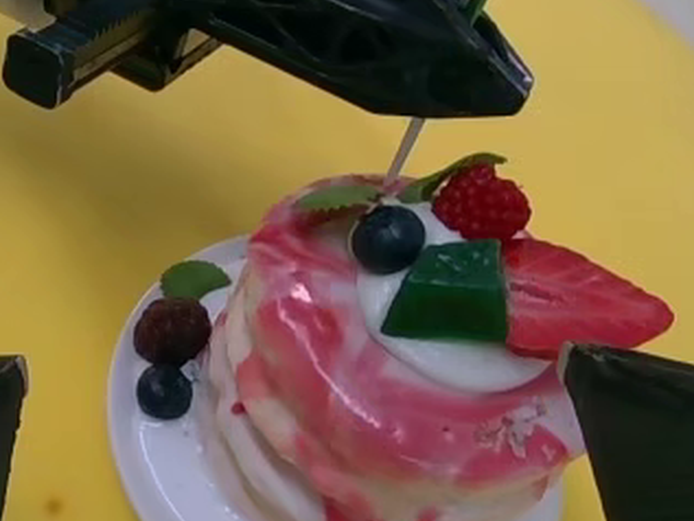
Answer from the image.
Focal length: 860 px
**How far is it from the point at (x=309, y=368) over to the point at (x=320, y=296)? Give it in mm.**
14 millimetres

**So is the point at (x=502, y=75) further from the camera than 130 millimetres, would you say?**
yep

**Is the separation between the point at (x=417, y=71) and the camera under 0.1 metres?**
nope

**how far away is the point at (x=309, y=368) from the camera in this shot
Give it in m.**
0.17 metres

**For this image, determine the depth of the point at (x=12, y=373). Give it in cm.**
9 centimetres

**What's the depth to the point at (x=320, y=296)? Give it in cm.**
17 centimetres

